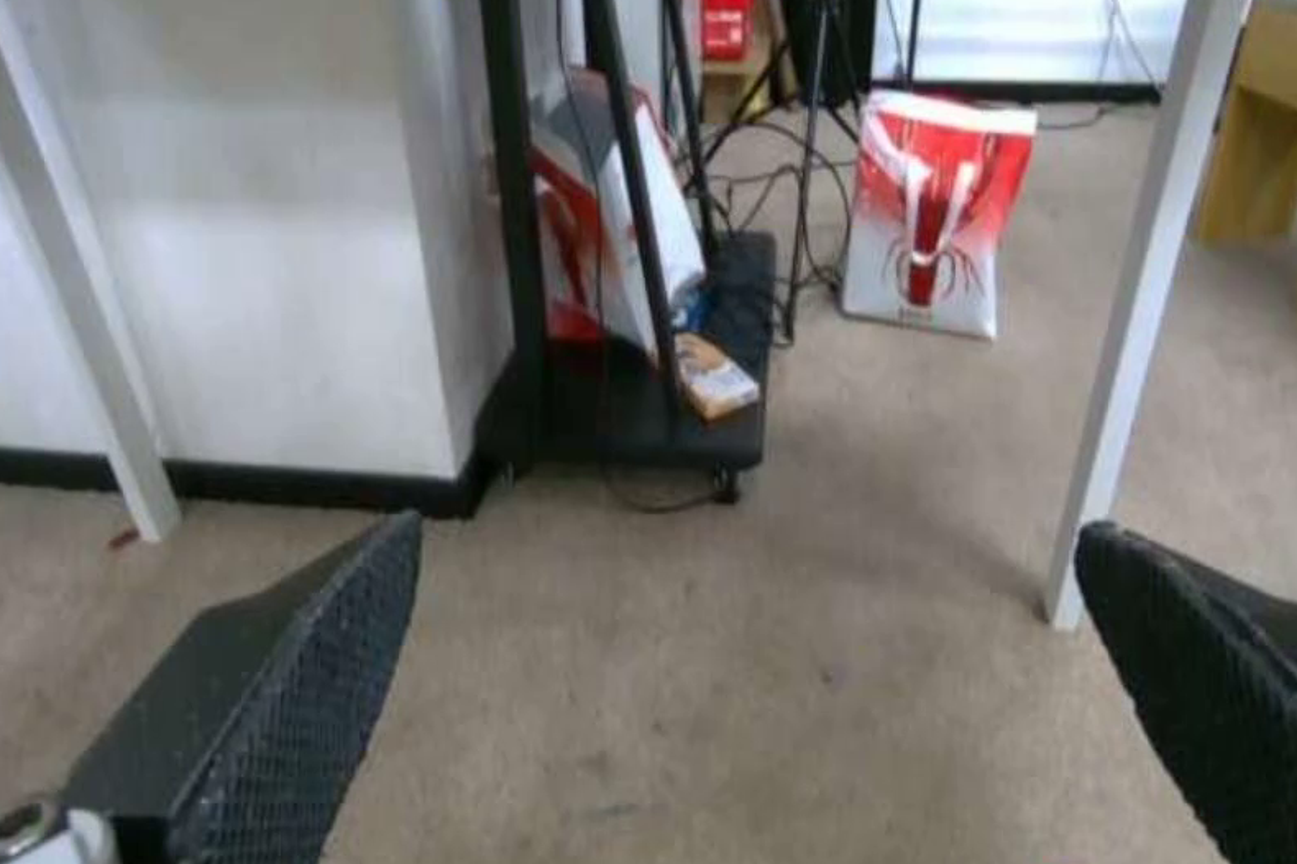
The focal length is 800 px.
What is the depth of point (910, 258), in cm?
146.8
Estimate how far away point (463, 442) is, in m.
1.12
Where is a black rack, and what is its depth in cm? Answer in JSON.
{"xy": [568, 399], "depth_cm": 119.9}
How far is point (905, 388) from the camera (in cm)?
137.3
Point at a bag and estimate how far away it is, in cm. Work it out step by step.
Pixel: (939, 170)
Opposite edges: (854, 199), (1003, 223)
Size in pixels = √((1003 − 854)² + (223 − 199)²) = 151 px
Real size ≈ 26.2 cm
Distance from the camera = focal length × real size ÷ size in pixels = 800 × 26.2 ÷ 151 = 138.8 cm
